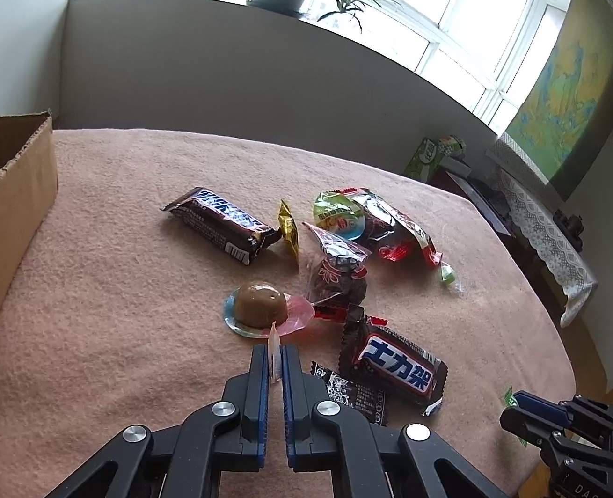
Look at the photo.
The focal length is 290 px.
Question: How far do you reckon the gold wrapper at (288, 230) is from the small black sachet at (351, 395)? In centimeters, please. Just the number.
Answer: 10.8

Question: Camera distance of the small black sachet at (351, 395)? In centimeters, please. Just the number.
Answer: 12.5

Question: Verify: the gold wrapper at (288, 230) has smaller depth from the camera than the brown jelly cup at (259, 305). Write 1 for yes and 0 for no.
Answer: 0

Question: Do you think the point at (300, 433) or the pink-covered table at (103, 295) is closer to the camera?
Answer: point at (300, 433)

